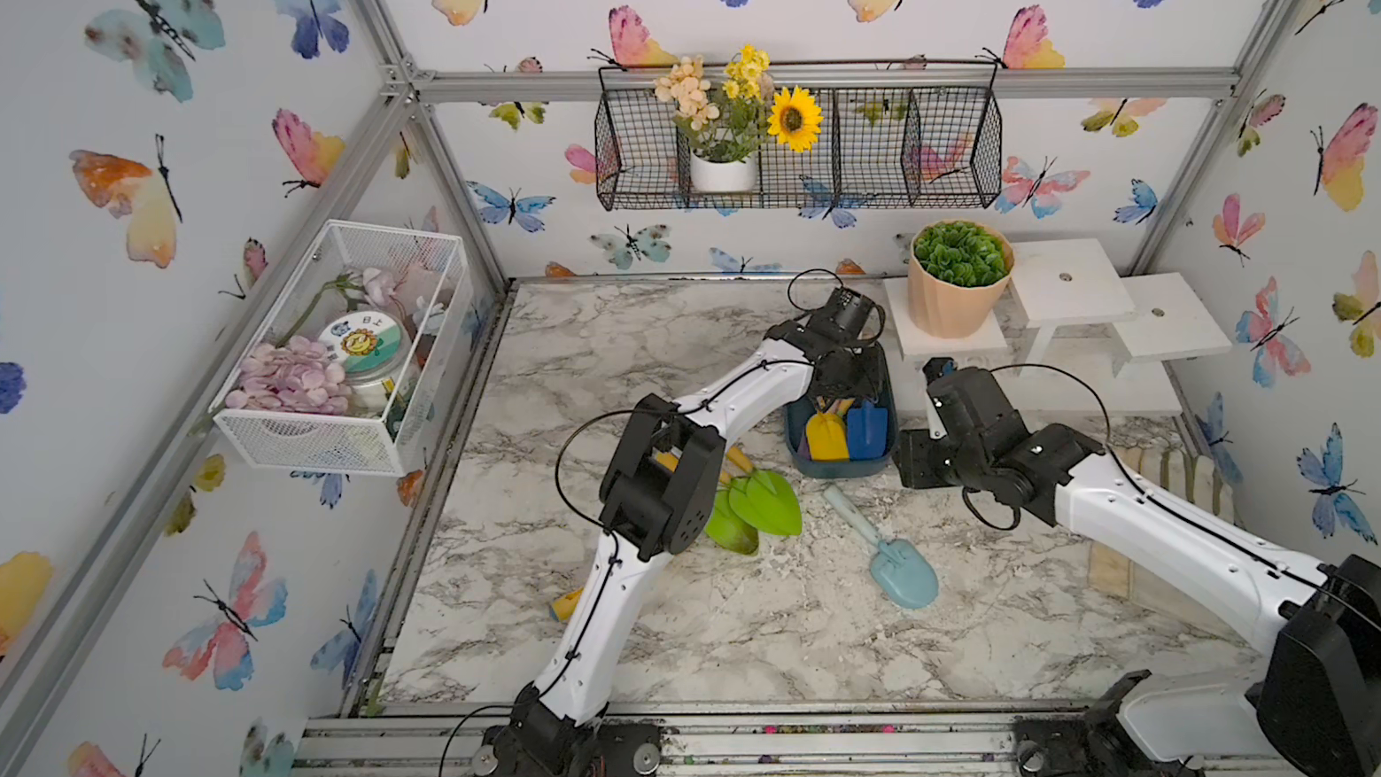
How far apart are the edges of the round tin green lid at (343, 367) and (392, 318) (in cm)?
6.4
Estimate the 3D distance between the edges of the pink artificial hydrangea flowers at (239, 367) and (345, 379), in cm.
8.6
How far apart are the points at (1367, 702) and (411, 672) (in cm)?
93.2
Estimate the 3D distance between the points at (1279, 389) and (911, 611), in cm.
59.3
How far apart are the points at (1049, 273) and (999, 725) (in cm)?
57.5
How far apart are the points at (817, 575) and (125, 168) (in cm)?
83.7
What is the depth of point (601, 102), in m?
0.928
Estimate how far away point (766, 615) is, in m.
0.861
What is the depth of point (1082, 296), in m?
0.901
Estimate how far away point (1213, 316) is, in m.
0.966
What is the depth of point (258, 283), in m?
0.689
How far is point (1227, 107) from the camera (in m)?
0.967
